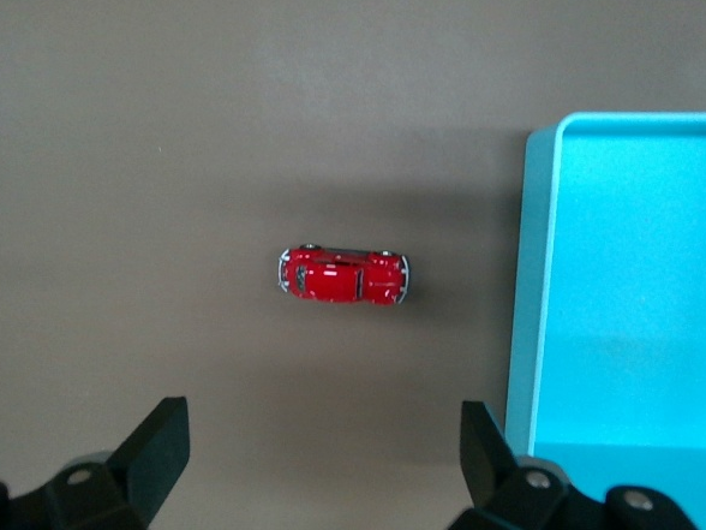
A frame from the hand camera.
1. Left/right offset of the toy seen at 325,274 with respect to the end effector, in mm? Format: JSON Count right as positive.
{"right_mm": -15}
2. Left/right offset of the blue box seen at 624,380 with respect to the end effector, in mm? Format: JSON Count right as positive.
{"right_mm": 264}
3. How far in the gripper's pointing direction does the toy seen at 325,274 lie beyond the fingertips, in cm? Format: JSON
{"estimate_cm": 23.3}
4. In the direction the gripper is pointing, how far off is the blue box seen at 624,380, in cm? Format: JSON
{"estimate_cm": 26.0}
